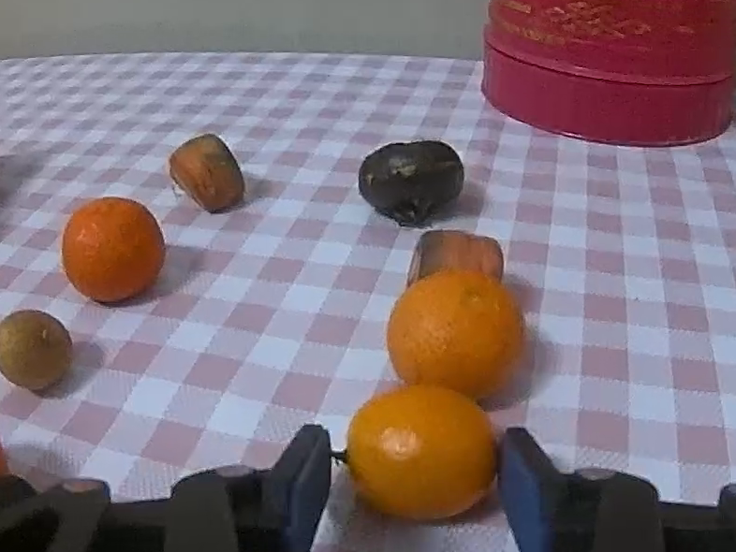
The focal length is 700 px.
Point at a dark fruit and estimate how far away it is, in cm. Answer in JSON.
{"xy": [409, 181], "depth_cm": 26.5}
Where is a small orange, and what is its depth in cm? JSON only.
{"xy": [456, 329], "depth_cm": 18.1}
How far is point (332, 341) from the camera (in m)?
0.221
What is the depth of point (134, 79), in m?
0.444
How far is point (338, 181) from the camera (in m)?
0.313
